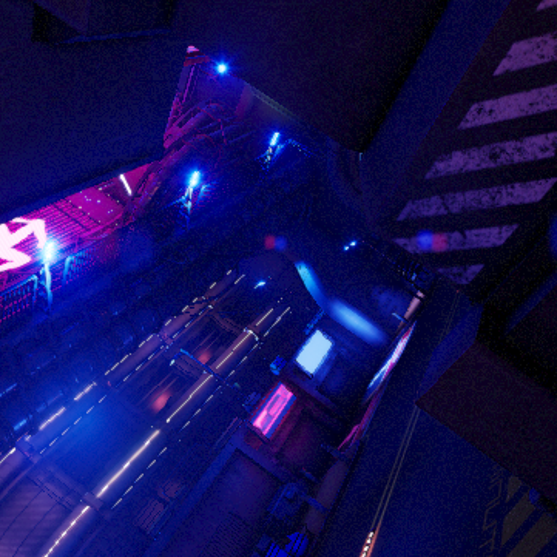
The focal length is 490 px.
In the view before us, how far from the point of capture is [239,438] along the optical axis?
84.4 ft

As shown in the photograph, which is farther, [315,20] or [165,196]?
[165,196]

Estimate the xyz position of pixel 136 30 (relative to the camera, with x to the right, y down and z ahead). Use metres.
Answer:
(-1.10, -1.97, 3.94)

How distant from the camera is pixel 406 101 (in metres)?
3.16

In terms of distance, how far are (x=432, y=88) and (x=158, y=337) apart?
33.3 meters

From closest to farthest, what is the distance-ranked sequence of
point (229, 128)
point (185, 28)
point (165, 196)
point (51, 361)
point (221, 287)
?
1. point (185, 28)
2. point (51, 361)
3. point (165, 196)
4. point (229, 128)
5. point (221, 287)

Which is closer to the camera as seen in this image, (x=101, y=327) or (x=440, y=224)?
(x=440, y=224)

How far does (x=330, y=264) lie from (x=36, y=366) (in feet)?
68.9

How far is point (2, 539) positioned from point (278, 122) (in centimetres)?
2863

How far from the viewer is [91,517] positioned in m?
26.5

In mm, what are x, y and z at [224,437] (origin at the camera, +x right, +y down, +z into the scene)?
(-2513, 7912, 26186)

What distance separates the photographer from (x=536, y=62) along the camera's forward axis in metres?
2.47

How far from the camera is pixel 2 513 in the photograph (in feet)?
88.2

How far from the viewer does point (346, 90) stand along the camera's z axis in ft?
11.4

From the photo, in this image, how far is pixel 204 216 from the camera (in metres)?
25.9

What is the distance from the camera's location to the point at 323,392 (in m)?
30.6

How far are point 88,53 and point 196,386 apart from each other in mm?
29204

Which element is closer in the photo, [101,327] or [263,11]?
[263,11]

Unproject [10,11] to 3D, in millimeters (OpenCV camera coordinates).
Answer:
(-2356, -2397, 4588)

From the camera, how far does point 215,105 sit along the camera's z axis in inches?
1474

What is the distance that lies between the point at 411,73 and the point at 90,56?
4.06 m

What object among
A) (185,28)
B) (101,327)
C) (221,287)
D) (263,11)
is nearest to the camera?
(263,11)

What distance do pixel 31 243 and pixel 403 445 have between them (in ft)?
97.4
